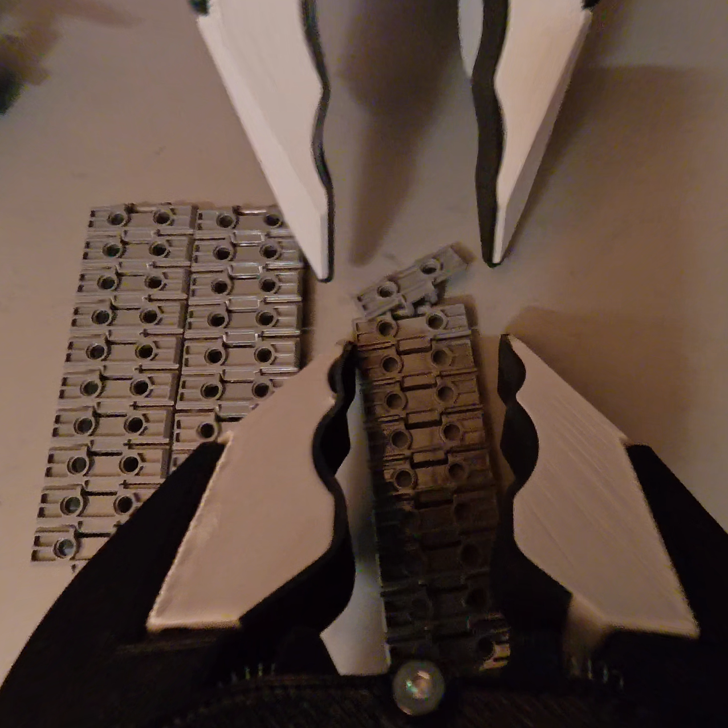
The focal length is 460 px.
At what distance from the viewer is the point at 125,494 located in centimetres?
14.8

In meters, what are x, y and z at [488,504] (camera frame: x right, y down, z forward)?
(0.038, 0.042, 0.130)

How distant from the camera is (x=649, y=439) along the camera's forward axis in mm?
132

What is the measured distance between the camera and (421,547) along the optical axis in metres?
0.129

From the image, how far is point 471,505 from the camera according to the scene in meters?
0.130

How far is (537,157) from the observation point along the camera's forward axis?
0.413ft

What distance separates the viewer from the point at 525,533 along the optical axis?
7.0cm

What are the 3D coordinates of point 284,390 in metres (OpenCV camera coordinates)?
(-0.018, 0.007, 0.116)

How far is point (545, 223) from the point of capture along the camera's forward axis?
0.523 feet

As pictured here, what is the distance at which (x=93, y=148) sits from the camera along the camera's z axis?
19.9 centimetres

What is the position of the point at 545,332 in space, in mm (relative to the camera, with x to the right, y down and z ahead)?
(62, -10, 148)

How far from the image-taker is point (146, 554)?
2.95 inches
